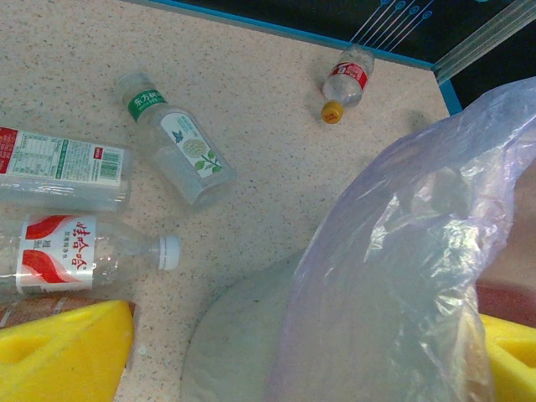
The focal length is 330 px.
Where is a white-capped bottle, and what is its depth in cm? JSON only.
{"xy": [51, 253], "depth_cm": 24.0}
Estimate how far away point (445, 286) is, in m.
0.068
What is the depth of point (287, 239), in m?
0.409
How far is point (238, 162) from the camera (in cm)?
41.3
